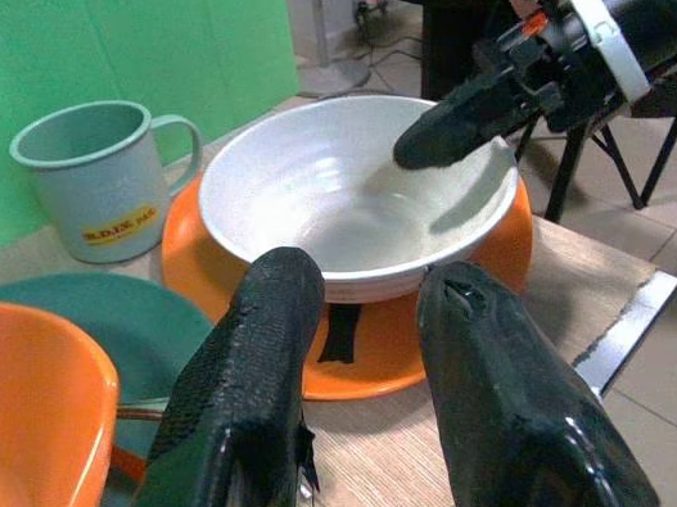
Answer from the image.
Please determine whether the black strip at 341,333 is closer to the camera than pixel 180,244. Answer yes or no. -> Yes.
